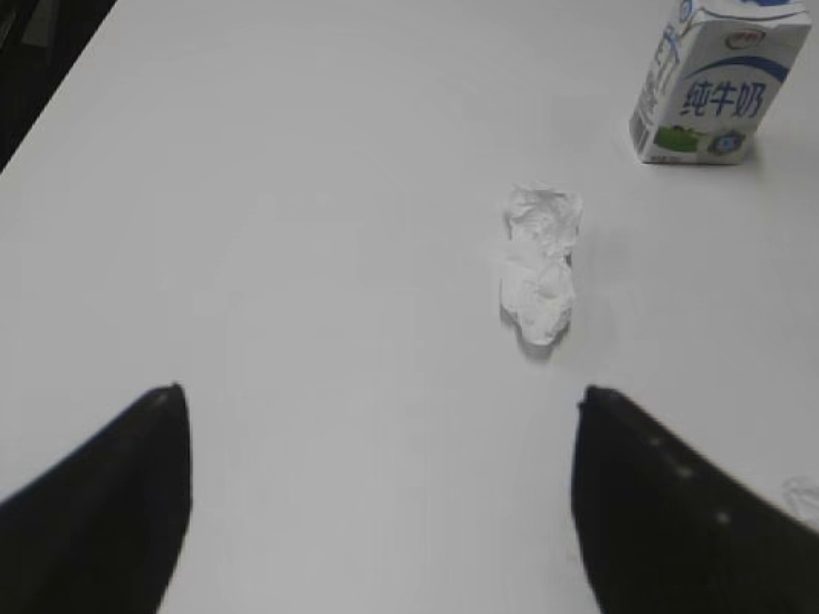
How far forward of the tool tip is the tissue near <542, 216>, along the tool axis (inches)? Counting only the direction the gripper points, the tissue near <542, 216> is ahead of the jaw tips by 11.8 in.
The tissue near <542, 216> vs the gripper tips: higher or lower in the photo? In the photo, the tissue near <542, 216> appears higher than the gripper tips.
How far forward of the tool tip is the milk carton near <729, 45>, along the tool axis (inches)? Counting only the direction the gripper points, the milk carton near <729, 45> is ahead of the jaw tips by 13.0 in.
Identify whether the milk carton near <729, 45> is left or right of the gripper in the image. The milk carton near <729, 45> is positioned to the gripper's right.
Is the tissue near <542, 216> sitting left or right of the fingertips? The lateral correction needed for the tissue near <542, 216> is to the right.
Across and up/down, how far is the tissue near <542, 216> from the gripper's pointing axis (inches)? The alignment correction needed for the tissue near <542, 216> in the end effector's frame is 3.8 in right and 2.6 in down.
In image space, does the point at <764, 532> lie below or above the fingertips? The point at <764, 532> appears below the fingertips in the frame.
